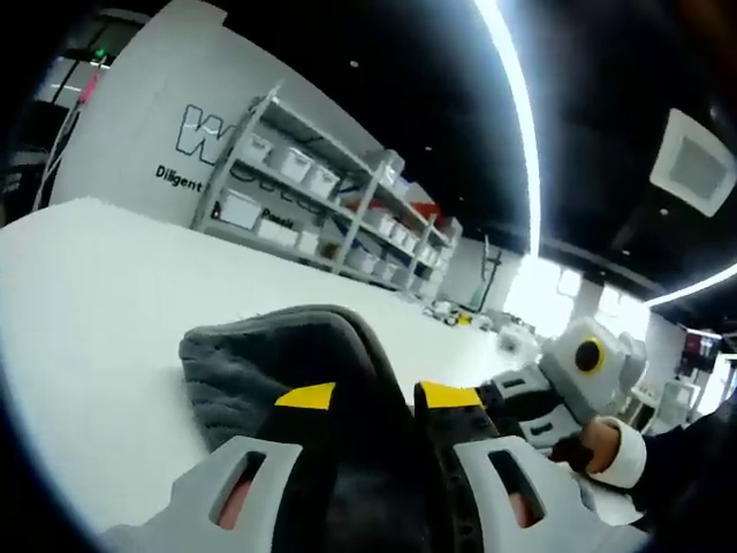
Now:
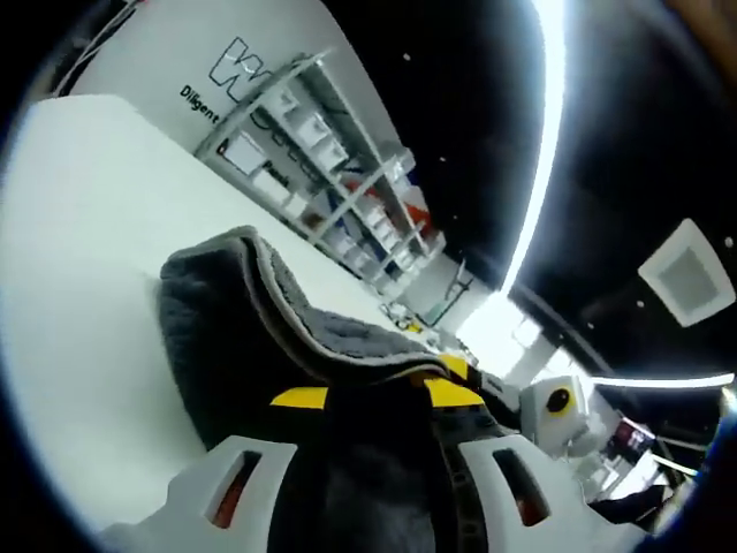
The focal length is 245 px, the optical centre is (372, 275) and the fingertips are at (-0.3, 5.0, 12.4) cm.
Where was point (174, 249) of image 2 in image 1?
[191, 327]
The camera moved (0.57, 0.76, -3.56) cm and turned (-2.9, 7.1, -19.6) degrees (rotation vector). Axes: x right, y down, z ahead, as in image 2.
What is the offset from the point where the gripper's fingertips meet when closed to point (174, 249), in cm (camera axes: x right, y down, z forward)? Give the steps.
Match in image 1: (191, 327)
Lens distortion: too large to triangulate
Depth: about 20.0 cm
Right of the camera: about -21.5 cm
Down from the camera: about -2.9 cm
From the fingertips = (right, down, depth) - fingertips = (-21.5, -2.9, 20.0) - (-0.3, 5.0, 12.4) = (-21.2, -7.9, 7.6) cm
Is that point where the fingertips would close? no
